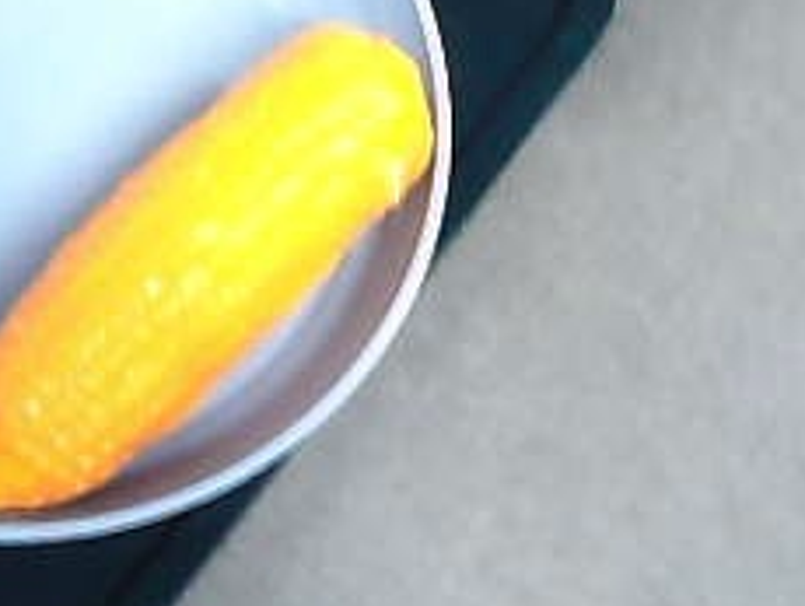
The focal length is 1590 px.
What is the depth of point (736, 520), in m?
0.407
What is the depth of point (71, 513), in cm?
35.0
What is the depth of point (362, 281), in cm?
37.8
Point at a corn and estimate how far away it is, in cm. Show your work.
Pixel: (201, 257)
Opposite edges: (110, 200), (256, 346)
Span in pixels = √((256 − 110)² + (346 − 200)²) = 206 px
Real span ≈ 4.5 cm
Distance from the camera = focal length × real span ÷ span in pixels = 1590 × 4.5 ÷ 206 = 34.7 cm
